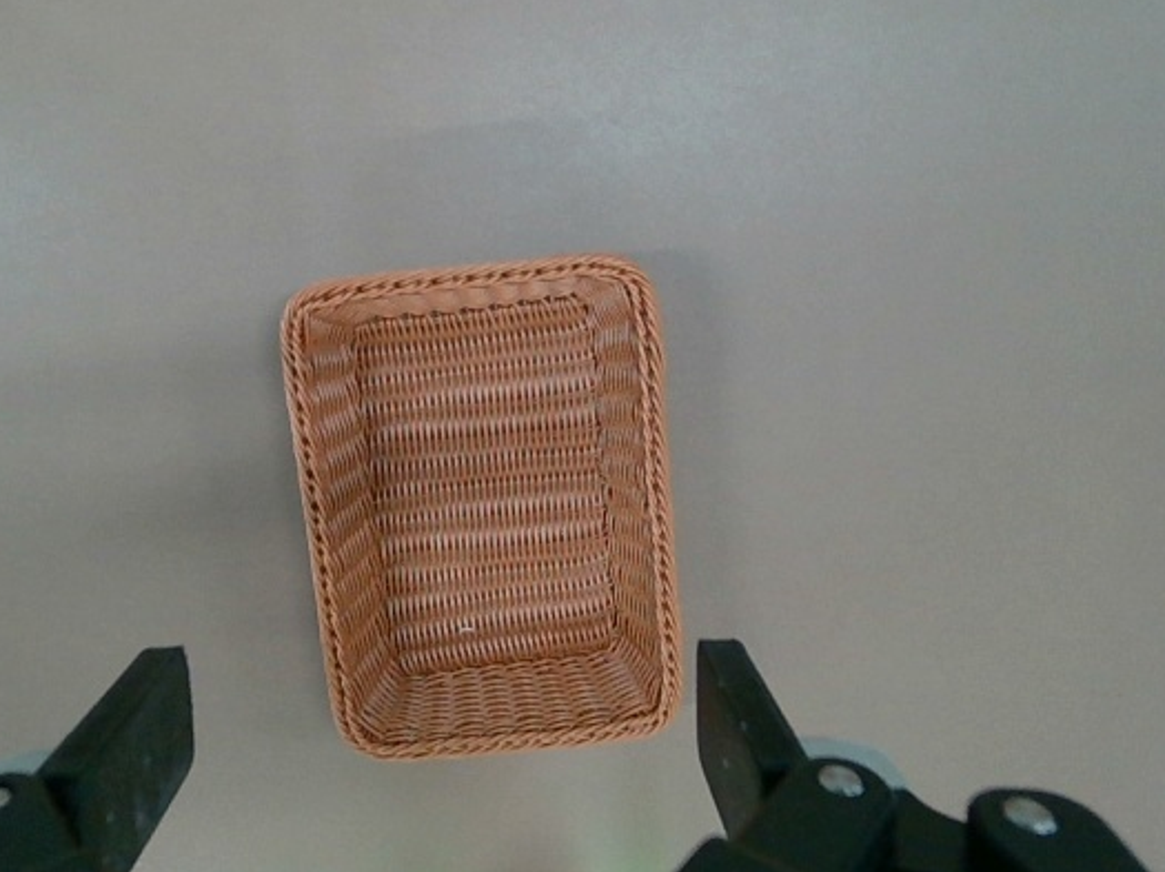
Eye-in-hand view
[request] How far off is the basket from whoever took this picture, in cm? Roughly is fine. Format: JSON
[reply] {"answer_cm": 61}
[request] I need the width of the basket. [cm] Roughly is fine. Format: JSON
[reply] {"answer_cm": 24}
